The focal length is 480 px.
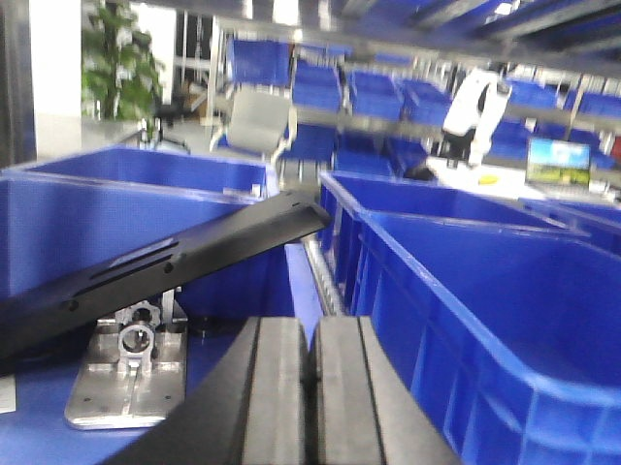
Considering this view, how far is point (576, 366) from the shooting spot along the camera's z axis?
63.6 cm

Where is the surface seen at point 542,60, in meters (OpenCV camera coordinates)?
(0.544, -0.338, 1.086)

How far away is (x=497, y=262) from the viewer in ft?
2.194

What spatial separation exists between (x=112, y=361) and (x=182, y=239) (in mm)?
141

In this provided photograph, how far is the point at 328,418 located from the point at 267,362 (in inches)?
0.71

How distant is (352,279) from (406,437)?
1.926 ft

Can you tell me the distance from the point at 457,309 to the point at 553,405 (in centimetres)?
10.9

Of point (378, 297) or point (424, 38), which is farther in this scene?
point (424, 38)

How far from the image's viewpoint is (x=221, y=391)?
86 mm

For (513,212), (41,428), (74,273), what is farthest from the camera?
(513,212)

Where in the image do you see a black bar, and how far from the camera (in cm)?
(195, 252), 44.5 cm

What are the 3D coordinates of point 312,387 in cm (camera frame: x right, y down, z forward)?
(0.2, 3.3, 8.9)

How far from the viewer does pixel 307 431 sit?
0.258ft

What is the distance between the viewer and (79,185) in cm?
56.4

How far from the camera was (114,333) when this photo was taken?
0.527 meters

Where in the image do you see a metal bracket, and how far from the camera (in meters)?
(131, 369), 0.477 meters

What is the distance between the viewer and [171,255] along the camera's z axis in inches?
18.07

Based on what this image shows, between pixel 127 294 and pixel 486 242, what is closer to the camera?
pixel 127 294

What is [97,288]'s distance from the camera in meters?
0.450
